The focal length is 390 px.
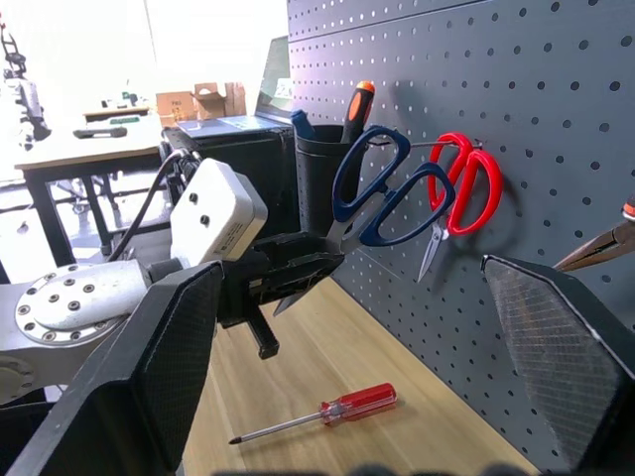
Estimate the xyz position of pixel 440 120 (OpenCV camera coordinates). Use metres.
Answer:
(0.114, -0.105, 0.349)

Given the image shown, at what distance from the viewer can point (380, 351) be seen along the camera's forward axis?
1.611ft

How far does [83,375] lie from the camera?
0.207ft

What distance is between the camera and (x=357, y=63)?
1.473 feet

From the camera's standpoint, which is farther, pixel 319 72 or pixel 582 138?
pixel 319 72

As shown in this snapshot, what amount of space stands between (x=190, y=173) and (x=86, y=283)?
8.7 cm

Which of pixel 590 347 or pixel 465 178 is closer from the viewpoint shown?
pixel 590 347

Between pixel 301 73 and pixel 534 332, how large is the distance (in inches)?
23.15

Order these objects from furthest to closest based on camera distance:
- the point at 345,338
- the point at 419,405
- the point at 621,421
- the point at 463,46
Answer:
the point at 345,338 > the point at 419,405 > the point at 463,46 > the point at 621,421

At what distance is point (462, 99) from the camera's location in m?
0.321

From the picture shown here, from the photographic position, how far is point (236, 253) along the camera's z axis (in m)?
0.217

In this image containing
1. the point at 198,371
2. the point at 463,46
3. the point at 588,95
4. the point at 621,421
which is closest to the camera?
the point at 621,421

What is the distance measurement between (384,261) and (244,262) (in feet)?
0.941

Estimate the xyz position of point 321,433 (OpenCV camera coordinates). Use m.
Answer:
(0.009, 0.195, 0.385)

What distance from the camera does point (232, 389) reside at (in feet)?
1.458

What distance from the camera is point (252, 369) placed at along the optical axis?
1.556 feet

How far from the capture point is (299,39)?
0.577 meters

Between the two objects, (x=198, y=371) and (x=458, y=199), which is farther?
(x=458, y=199)

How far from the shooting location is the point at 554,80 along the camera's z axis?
9.91 inches

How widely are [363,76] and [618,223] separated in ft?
0.990

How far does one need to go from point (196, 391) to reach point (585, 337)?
0.076 m

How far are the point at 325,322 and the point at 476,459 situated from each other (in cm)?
25.4

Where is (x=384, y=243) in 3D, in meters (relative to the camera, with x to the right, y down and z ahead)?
(0.056, 0.004, 0.305)
